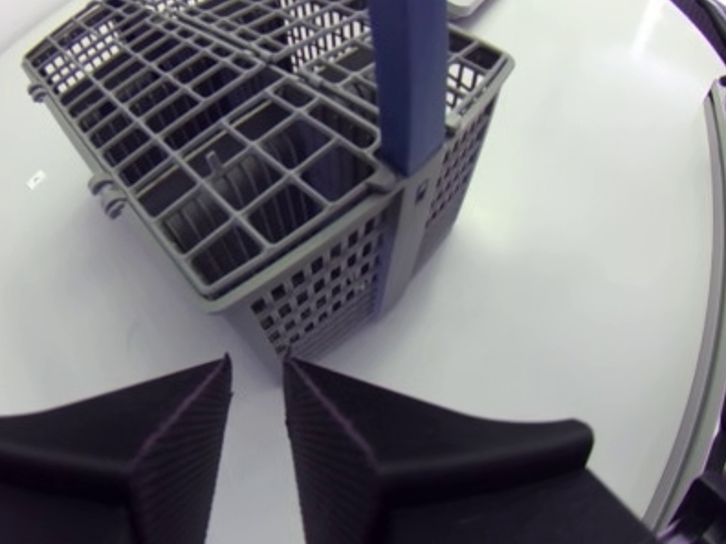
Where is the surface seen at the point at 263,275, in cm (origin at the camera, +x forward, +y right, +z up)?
(10.8, -2.6, -0.1)

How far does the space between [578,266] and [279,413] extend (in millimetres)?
197

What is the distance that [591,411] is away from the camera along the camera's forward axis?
0.657 feet

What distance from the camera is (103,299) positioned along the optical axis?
21.8 centimetres

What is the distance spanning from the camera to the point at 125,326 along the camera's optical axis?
0.695ft

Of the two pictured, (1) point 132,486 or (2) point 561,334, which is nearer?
(1) point 132,486

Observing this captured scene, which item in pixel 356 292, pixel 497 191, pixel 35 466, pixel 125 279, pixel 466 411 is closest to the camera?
pixel 35 466

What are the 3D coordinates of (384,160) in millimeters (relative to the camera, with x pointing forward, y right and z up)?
(122, 7, 33)

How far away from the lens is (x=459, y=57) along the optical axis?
0.470 ft

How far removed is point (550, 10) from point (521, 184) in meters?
0.305

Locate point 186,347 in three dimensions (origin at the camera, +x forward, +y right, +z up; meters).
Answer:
(0.209, -0.095, -0.042)

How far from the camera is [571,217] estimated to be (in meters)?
0.255

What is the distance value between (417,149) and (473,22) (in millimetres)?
341

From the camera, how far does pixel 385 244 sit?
5.96 inches

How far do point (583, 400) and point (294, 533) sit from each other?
0.167 meters

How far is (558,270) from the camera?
238 mm

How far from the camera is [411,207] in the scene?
137mm

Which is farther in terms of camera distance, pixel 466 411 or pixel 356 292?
pixel 466 411

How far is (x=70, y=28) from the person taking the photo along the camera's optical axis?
15.8 centimetres

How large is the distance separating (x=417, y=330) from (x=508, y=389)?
6.0cm

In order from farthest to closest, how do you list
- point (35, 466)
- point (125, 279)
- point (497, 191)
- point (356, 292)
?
1. point (497, 191)
2. point (125, 279)
3. point (356, 292)
4. point (35, 466)

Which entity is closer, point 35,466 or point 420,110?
point 35,466

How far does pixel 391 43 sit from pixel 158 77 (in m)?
0.110
